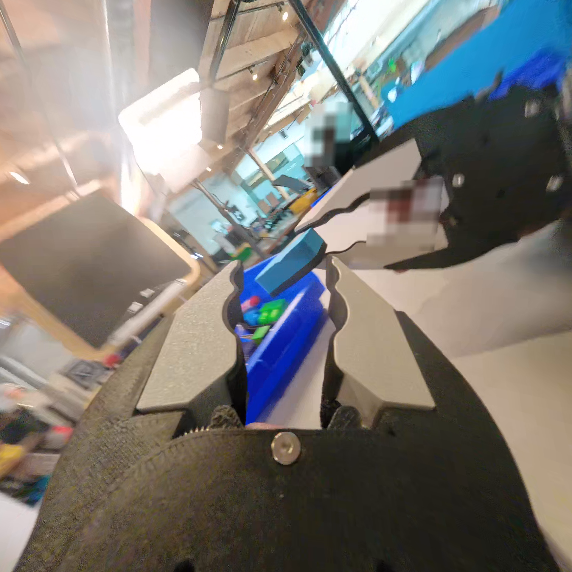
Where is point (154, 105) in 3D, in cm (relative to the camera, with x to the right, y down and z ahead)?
(-28.5, -38.9, 51.9)

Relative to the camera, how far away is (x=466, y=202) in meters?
0.14

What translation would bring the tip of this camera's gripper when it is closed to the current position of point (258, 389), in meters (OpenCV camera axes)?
(-0.030, 0.128, 0.106)

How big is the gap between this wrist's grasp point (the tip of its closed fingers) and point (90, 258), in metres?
0.67

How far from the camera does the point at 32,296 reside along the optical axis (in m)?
0.54

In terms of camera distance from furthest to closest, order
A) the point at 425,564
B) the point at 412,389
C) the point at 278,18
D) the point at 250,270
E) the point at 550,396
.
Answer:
the point at 278,18, the point at 250,270, the point at 550,396, the point at 412,389, the point at 425,564

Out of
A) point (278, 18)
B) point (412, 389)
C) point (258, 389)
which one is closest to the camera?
point (412, 389)

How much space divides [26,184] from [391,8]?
21.814ft

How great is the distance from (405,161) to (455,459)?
0.16 meters

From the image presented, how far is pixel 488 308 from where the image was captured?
186 mm

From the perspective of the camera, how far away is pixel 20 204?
334.7cm

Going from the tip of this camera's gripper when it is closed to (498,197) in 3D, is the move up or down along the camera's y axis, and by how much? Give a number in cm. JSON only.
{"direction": "up", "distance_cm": 3.3}

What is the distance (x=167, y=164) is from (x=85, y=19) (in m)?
2.54

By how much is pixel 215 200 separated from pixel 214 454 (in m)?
0.90

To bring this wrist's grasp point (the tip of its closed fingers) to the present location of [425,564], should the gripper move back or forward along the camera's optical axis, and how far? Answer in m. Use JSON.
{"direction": "back", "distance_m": 0.115}

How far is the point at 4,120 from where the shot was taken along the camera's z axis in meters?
2.52

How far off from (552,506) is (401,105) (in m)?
0.92

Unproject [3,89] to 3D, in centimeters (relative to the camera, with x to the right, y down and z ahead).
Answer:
(-272.8, -189.5, 231.5)

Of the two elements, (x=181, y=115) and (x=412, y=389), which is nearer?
(x=412, y=389)

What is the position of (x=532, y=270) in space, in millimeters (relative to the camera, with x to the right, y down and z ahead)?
(190, -12, 185)

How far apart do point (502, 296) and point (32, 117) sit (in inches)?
168.48

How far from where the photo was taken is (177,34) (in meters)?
2.08

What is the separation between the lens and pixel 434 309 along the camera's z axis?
21.9 centimetres

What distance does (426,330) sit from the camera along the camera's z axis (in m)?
0.21

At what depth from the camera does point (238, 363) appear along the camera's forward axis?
0.07 m

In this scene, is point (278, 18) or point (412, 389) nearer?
point (412, 389)
